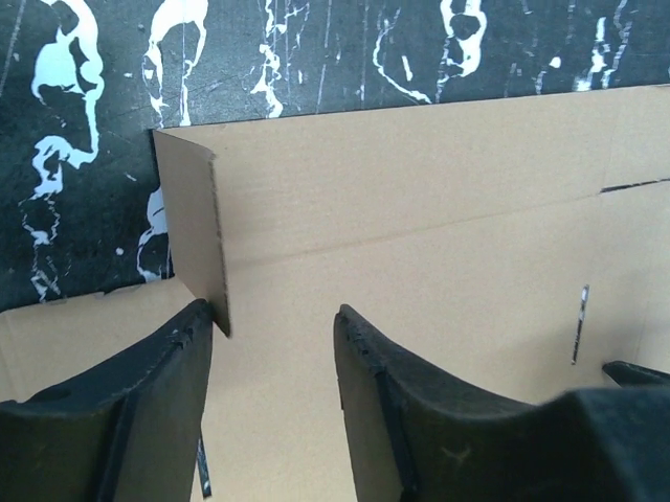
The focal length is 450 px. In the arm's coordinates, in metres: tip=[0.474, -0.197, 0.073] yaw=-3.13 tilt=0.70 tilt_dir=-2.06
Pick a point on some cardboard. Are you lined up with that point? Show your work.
Cardboard: at (442, 214)
Going straight down, the gripper lands at: (228, 266)
Gap right in the picture ≈ 0.112 m
Gap up in the picture ≈ 0.015 m
Picture right, in the arm's axes = (cos(yaw), sin(yaw)) = (cos(-3.13), sin(-3.13)) = (-1.000, -0.012)
Picture up, in the arm's axes = (-sin(yaw), cos(yaw)) = (0.012, -1.000)
Move = gap right · picture right + gap up · picture up = 0.112 · (-1.000, -0.012) + 0.015 · (0.012, -1.000) = (-0.112, -0.016) m
Goal = tip + move = (0.474, -0.197) + (-0.112, -0.016) = (0.362, -0.213) m
Length of the move = √((-0.112)² + (-0.016)²) = 0.113 m
Lined up (within 0.02 m)? 0.113 ≥ 0.02, so no
